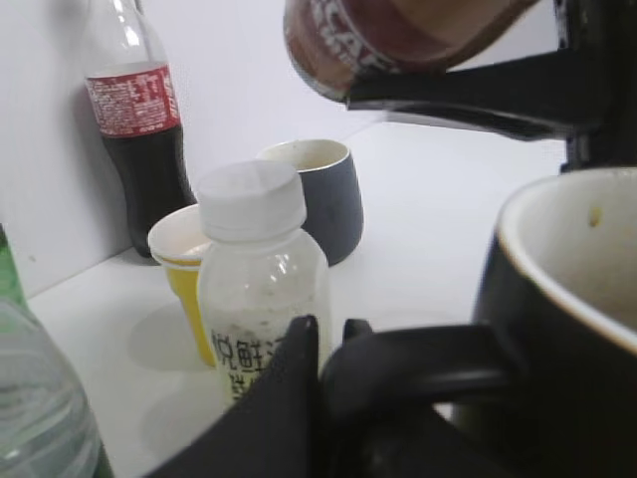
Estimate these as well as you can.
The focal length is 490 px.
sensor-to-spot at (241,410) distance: 7.7 centimetres.
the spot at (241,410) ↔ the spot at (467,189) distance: 45.7 centimetres.
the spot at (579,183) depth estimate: 10.2 centimetres.
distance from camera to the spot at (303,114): 62.1 centimetres.
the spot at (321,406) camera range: 7.5 centimetres.
